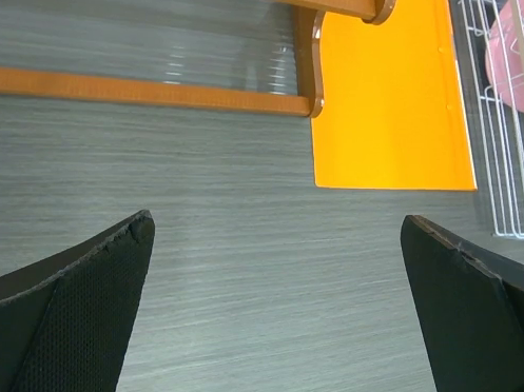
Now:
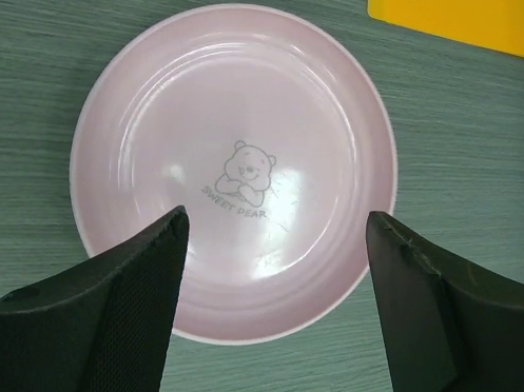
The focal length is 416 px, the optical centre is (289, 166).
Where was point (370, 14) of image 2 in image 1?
[317, 184]
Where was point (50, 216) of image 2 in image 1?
hidden
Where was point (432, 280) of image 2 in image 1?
on the gripper
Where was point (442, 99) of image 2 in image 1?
[377, 233]
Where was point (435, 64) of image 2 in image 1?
[369, 209]
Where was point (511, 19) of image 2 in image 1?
[423, 164]
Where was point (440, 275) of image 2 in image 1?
on the gripper
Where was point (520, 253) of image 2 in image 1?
hidden
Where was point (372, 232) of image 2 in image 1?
on the gripper
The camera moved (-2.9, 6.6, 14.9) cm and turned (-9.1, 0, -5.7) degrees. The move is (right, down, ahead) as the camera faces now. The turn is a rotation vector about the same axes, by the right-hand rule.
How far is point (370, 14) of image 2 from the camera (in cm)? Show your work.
Match in image 1: (317, 184)
Lens distortion: small
Corrected for the turn = (317, 184) rotated by (9.1, 0, 5.7) degrees = (319, 121)
Disparity in y = 121 - 14 = 107 px
Pixels from centre = 121 - 166 = -45 px
Depth = (focal length * move down - pixels from centre * move ahead) / disparity = (416 * 6.6 - (-45) * 14.9) / 107 = (2745.6 - (-670.5)) / 107 = 3416.1 / 107 = 31.9 cm
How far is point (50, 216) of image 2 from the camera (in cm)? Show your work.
Match in image 1: hidden, so can't triangulate
Depth by eye ~ 22.2 cm
